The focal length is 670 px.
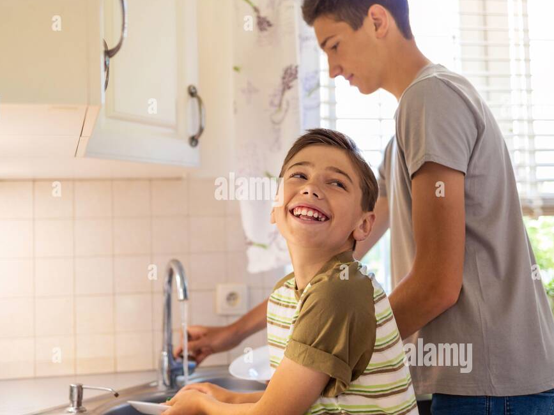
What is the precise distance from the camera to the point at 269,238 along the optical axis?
148cm

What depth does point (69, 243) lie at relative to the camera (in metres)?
1.48

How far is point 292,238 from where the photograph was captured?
2.79 feet

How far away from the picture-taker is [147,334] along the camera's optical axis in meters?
1.50

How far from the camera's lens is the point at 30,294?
57.4 inches

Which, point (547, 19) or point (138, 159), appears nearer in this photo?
point (138, 159)

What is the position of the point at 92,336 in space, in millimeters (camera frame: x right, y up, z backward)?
(-413, -288, -1483)

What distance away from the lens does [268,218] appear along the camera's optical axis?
150 cm

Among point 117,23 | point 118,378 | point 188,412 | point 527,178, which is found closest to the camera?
point 188,412

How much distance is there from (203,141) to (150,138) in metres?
0.33

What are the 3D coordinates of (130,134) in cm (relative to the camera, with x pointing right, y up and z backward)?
(-26, 13, -119)

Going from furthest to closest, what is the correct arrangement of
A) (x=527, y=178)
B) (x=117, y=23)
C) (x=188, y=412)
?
(x=527, y=178), (x=117, y=23), (x=188, y=412)

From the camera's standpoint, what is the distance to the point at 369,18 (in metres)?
1.06

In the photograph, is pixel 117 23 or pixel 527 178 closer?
pixel 117 23

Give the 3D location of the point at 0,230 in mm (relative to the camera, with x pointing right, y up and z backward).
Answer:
(-604, -49, -1443)

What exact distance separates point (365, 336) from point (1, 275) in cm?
97

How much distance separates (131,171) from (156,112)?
167 mm

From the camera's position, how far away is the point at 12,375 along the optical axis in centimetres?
144

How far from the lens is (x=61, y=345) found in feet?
4.79

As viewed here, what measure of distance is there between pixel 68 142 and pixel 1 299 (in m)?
0.67

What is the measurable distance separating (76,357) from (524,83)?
4.34ft

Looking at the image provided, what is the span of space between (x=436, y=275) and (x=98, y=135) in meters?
0.58

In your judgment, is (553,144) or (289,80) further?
(553,144)
